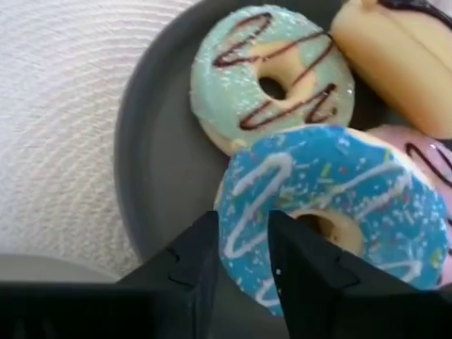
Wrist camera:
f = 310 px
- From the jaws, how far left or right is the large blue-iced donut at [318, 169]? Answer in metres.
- right: 0.026 m
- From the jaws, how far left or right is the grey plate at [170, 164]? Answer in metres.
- left: 0.030 m
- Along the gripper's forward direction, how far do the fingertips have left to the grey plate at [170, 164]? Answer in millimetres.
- roughly 47 mm
